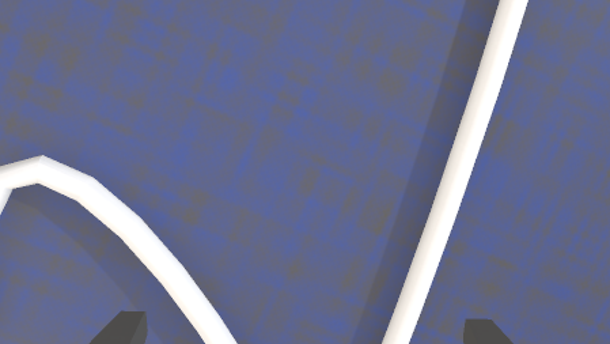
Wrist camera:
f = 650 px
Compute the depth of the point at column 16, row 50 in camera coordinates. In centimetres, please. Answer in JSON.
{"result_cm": 14.8}

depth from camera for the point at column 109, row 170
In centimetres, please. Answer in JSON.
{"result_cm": 15.6}

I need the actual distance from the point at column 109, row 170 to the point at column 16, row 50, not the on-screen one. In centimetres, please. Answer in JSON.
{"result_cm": 3.4}

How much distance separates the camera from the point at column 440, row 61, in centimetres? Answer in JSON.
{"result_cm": 16.3}

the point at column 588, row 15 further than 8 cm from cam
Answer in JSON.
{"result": true}

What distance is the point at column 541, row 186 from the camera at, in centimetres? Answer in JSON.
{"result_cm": 17.3}

